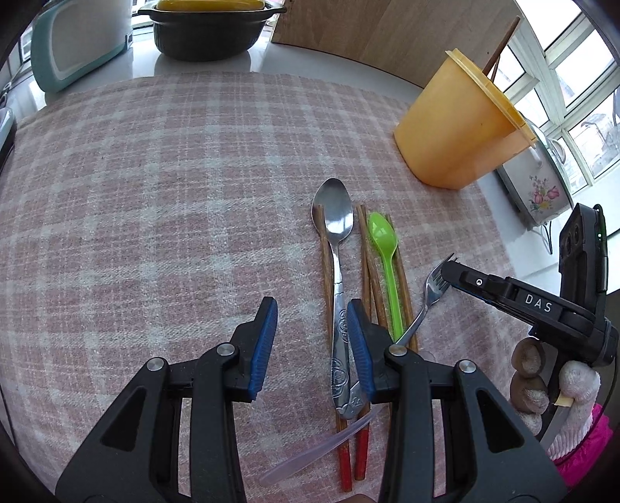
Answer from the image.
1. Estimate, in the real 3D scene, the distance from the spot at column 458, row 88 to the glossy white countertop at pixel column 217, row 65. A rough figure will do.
27cm.
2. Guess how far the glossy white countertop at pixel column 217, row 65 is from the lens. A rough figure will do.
21cm.
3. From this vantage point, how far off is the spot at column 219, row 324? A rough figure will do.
13cm.
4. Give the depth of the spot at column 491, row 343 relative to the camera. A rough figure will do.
20cm.
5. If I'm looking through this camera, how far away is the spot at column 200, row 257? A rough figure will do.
14cm.
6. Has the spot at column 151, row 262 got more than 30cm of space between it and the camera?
No.
